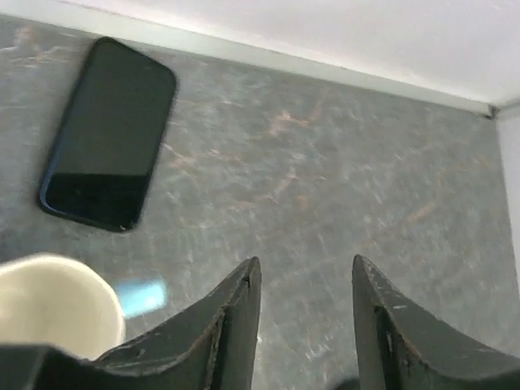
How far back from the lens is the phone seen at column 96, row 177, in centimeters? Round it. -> 34 centimeters.
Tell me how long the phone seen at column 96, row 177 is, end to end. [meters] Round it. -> 0.15 meters.
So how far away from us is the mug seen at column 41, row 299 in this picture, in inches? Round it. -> 10 inches.
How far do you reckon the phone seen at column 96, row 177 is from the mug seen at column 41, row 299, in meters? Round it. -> 0.12 meters.
